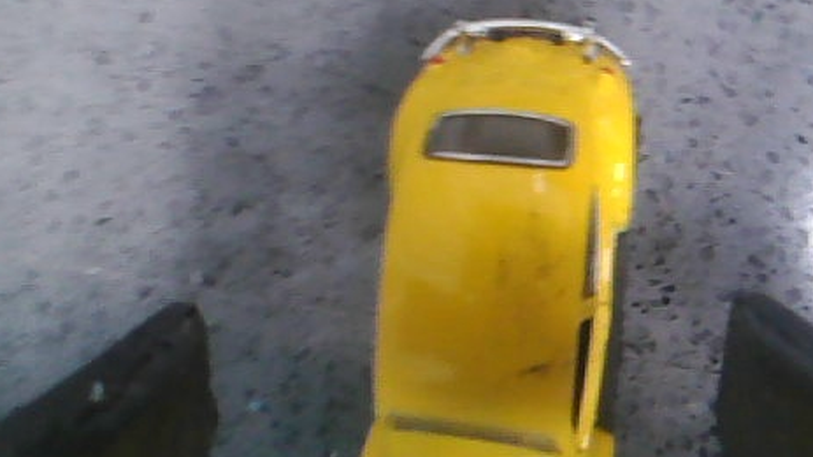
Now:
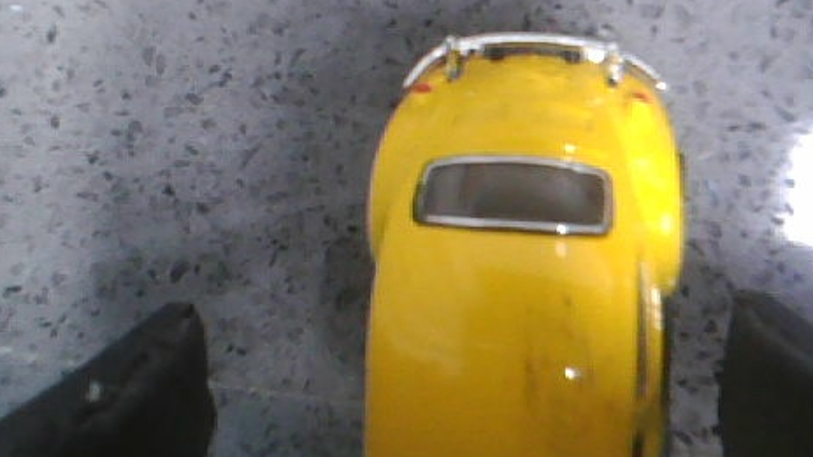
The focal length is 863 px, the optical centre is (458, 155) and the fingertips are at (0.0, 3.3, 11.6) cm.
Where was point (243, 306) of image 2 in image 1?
[288, 237]
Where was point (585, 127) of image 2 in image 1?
[561, 91]
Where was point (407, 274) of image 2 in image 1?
[415, 195]
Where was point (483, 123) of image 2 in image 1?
[482, 86]
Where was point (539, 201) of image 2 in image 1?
[520, 143]
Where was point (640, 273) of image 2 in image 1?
[593, 199]
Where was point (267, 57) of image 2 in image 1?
[317, 37]
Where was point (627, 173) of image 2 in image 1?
[590, 127]
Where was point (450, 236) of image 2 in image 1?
[449, 167]
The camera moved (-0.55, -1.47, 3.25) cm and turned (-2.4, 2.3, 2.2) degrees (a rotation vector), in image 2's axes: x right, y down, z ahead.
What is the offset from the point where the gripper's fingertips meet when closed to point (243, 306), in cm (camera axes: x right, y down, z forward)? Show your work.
Same point in image 1: (288, 237)
Lens distortion: small
Without the rotation = (288, 237) rotated by (2.4, -2.3, -2.2) degrees = (255, 208)
Parallax in y = 208 - 306 = -98 px
Pixels from centre = 208 - 155 = 53 px
Depth = (focal length * move down - pixels from centre * move ahead) / parallax = (863 * (-1.47) - 53 * 3.25) / (-98) = (-1268.61 - 172.25) / (-98) = -1440.86 / (-98) = 14.7 cm
Right of the camera = (x - centre x) * depth / focal length = (243 - 458) * 14.7 / 863 = -3.7 cm
Down from the camera = (y - centre y) * depth / focal length = (306 - 155) * 14.7 / 863 = 2.6 cm
From the fingertips = (right, down, depth) - fingertips = (-3.7, 2.6, 14.7) - (0.0, 3.3, 11.6) = (-3.7, -0.7, 3.1) cm
Between the fingers? no
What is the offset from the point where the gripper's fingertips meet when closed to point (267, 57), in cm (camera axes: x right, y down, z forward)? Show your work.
Same point in image 1: (317, 37)
Lens distortion: small
Without the rotation = (317, 37) rotated by (2.4, -2.3, -2.2) degrees = (275, 5)
Parallax in y = 5 - 57 = -52 px
Pixels from centre = 5 - 155 = -150 px
Depth = (focal length * move down - pixels from centre * move ahead) / parallax = (863 * (-1.47) - (-150) * 3.25) / (-52) = (-1268.61 - (-487.5)) / (-52) = -781.11 / (-52) = 15.0 cm
Right of the camera = (x - centre x) * depth / focal length = (267 - 458) * 15.0 / 863 = -3.3 cm
Down from the camera = (y - centre y) * depth / focal length = (57 - 155) * 15.0 / 863 = -1.7 cm
From the fingertips = (right, down, depth) - fingertips = (-3.3, -1.7, 15.0) - (0.0, 3.3, 11.6) = (-3.3, -5.0, 3.4) cm
Between the fingers? no
